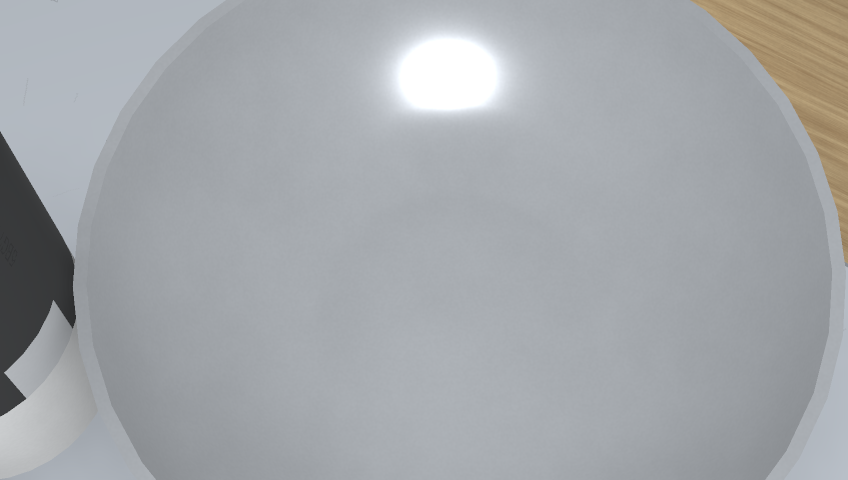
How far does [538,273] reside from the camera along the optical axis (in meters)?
0.372

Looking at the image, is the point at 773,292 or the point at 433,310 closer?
the point at 773,292

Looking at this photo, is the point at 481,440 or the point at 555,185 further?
the point at 555,185

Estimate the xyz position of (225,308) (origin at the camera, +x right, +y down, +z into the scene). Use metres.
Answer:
(-0.048, 0.017, 0.360)

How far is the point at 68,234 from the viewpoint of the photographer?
38.2cm

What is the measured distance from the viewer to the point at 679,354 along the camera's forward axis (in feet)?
1.166

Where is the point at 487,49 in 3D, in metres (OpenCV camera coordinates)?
(0.016, -0.049, 0.376)

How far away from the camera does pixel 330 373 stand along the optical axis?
0.362 m

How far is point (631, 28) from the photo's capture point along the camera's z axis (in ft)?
1.188

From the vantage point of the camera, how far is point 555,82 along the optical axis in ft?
1.235

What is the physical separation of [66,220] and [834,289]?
0.193m

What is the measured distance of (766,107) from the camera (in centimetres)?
34.2

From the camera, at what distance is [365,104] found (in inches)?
14.92

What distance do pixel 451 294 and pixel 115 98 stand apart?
0.107m

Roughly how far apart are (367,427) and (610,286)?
0.231ft

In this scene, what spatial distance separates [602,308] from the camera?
36.8cm

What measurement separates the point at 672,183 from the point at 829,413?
2.68 inches

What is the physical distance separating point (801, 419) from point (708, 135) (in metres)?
0.081

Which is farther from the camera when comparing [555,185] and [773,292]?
[555,185]

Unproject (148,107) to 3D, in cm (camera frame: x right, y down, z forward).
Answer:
(-6.4, -3.1, 34.3)

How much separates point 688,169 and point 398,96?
76mm
